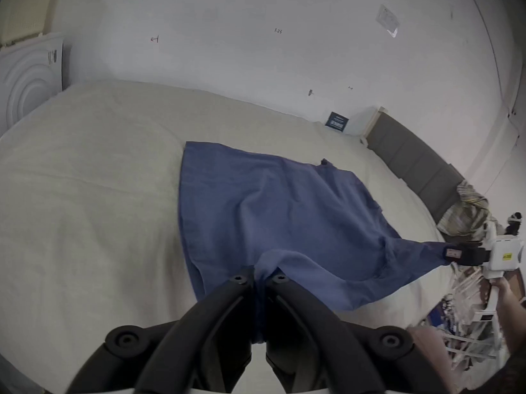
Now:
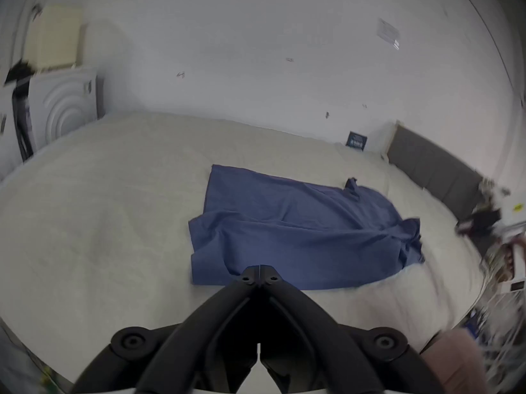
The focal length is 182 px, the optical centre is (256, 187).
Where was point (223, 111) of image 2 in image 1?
[198, 79]
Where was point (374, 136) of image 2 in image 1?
[356, 119]
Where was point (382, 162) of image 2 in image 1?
[361, 147]
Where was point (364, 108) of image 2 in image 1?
[349, 89]
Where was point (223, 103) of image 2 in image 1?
[199, 70]
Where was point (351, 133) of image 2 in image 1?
[332, 114]
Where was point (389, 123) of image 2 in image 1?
[372, 108]
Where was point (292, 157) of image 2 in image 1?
[272, 137]
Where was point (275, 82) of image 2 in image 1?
[259, 53]
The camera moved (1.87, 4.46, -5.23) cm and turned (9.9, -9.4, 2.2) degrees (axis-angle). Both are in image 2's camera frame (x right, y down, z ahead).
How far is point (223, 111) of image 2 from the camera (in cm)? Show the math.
Match in image 1: (198, 79)
Lens distortion: too large to triangulate
Estimated depth ≈ 108.9 cm
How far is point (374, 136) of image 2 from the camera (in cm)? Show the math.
Match in image 1: (356, 119)
Lens distortion: too large to triangulate
Estimated depth ≈ 120.9 cm
